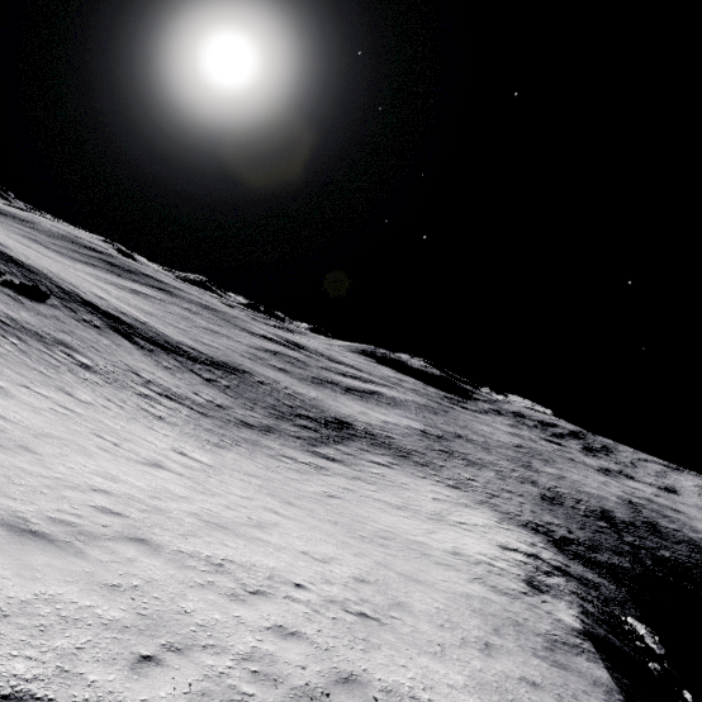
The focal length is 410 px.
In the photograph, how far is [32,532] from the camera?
598 cm

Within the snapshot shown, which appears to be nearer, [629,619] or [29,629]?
[29,629]

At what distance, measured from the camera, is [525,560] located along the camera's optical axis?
21.5 m

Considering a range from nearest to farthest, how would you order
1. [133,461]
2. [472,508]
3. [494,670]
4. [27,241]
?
[494,670] → [133,461] → [472,508] → [27,241]

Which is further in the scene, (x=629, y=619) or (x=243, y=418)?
(x=243, y=418)

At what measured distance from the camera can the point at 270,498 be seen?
595 inches

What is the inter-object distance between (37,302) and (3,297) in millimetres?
3349

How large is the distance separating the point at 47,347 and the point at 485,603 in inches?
929

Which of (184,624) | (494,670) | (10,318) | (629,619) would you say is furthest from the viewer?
(10,318)

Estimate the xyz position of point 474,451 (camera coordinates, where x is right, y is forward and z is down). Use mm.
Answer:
(17276, 56132, 14100)

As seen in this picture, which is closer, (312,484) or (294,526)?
(294,526)

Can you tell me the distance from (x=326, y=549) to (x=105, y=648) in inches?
302

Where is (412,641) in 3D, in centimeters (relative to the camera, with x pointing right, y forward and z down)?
(120, 789, 562)

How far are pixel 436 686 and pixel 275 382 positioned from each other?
4366cm

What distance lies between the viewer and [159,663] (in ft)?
14.9

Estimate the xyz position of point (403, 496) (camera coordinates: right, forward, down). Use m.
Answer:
(3.43, 26.24, 9.40)

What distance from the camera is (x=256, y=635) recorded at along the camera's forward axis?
5.87 m

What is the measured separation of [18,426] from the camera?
1039 centimetres

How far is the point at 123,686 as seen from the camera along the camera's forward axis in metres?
4.04

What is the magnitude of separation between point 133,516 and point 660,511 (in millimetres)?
75986

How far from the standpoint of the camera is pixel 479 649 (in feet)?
29.0

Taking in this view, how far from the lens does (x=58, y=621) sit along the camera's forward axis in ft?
14.8

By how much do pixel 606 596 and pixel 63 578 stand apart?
96.1 ft
